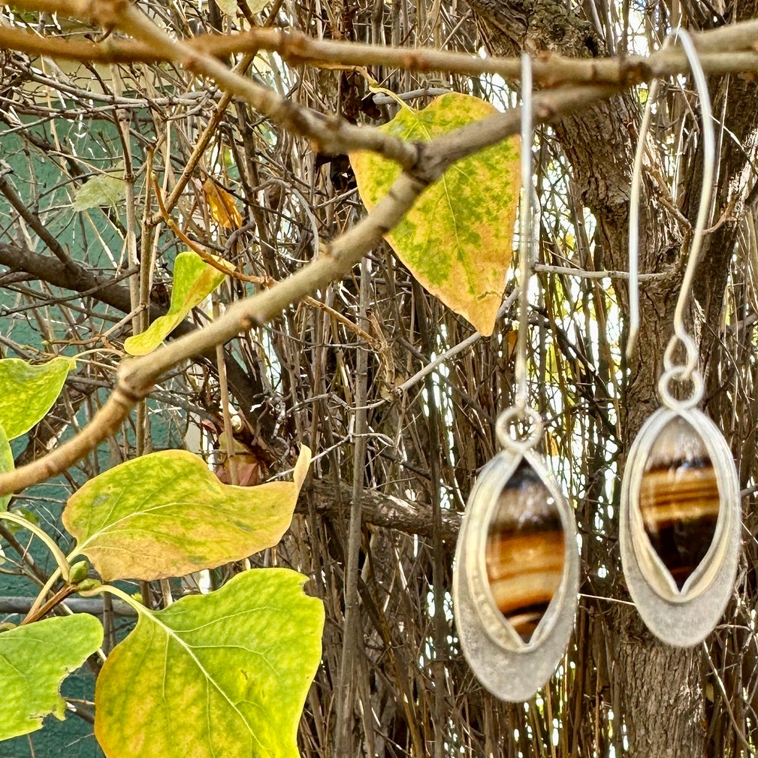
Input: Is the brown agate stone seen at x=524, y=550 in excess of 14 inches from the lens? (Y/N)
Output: N
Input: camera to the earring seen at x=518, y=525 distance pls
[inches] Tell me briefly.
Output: 6.5 inches.
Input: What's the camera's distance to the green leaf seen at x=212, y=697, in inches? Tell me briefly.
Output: 7.9 inches, roughly.
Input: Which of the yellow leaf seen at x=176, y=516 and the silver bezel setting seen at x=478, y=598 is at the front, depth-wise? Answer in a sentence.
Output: The silver bezel setting sits closer.
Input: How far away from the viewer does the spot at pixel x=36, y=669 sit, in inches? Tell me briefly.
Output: 7.6 inches from the camera.
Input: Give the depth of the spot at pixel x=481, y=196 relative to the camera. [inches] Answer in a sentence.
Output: It's about 7.9 inches away.
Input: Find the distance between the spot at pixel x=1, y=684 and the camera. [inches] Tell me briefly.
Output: About 7.6 inches.
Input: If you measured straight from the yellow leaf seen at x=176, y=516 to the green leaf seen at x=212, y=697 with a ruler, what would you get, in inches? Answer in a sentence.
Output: That's roughly 0.8 inches.
